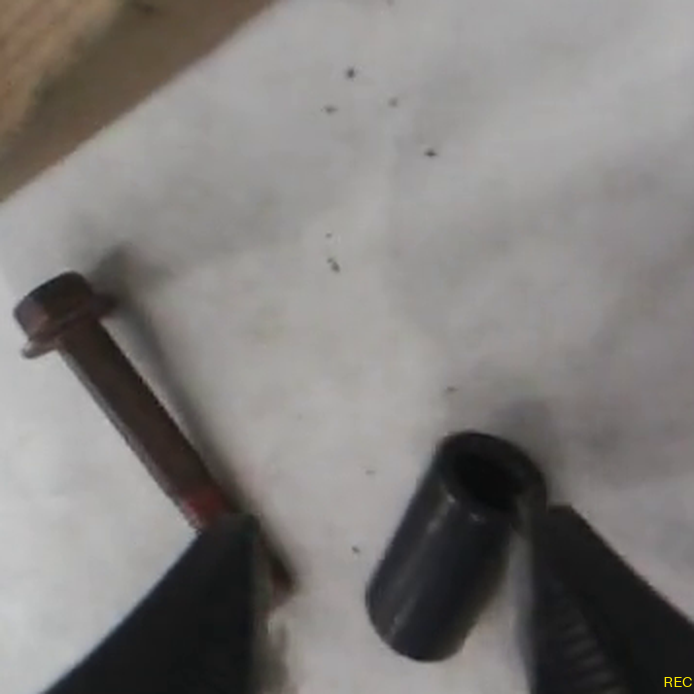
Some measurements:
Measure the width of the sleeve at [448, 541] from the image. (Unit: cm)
1.7 cm
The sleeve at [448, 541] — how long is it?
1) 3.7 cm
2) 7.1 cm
1)
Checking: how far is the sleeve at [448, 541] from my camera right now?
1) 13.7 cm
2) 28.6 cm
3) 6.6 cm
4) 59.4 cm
1)
